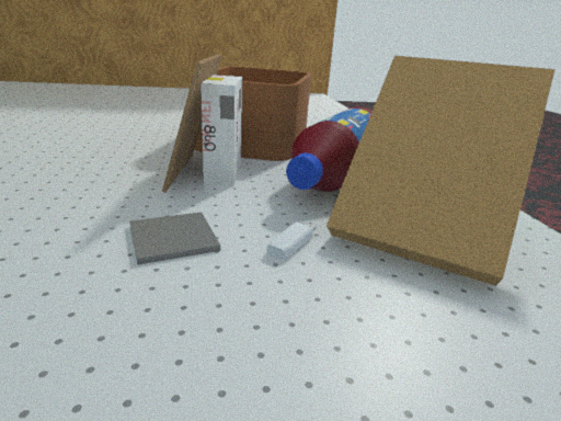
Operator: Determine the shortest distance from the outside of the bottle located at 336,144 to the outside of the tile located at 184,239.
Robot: 8.1 cm
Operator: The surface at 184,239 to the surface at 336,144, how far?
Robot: 16.4 cm
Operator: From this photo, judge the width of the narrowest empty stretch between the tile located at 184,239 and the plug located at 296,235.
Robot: 3.3 cm
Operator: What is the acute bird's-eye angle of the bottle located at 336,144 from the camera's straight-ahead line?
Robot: 25 deg
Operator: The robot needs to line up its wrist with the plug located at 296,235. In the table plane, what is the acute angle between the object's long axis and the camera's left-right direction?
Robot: 58 deg
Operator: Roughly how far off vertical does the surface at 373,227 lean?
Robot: 45 deg
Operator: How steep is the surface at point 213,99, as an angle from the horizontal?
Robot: 90 deg
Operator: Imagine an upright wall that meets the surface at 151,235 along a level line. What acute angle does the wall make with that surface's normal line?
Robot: 0 deg
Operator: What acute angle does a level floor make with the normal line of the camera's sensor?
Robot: 25 deg
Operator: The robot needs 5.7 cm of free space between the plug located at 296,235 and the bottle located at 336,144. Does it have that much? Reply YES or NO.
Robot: NO
